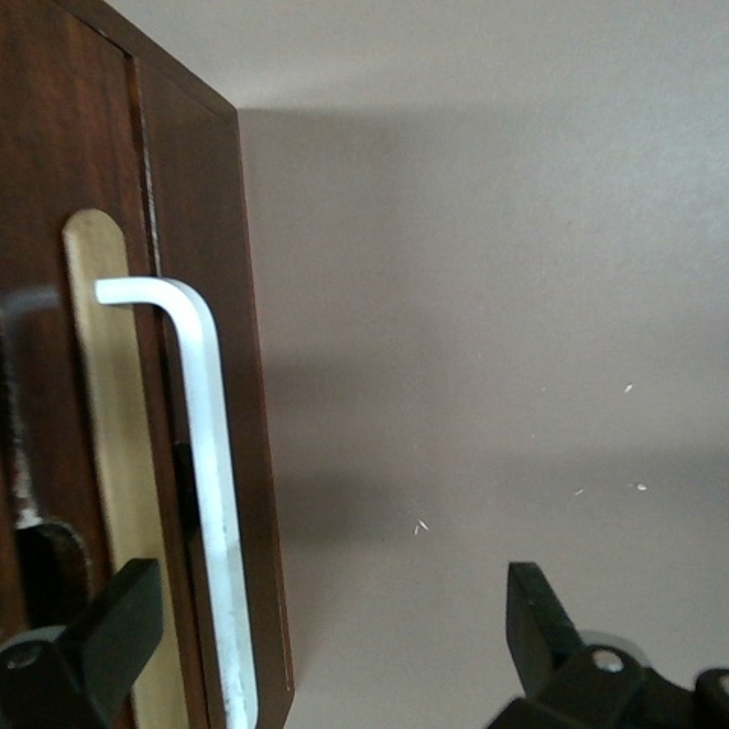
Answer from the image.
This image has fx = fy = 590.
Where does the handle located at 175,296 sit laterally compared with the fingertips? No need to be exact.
My estimate is 0.05 m to the left.
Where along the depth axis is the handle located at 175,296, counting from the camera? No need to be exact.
About 0.17 m.
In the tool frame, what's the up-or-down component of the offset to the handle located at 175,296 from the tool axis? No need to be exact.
0.08 m up in the tool frame.
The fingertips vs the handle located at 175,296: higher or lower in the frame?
The fingertips are lower in the frame.
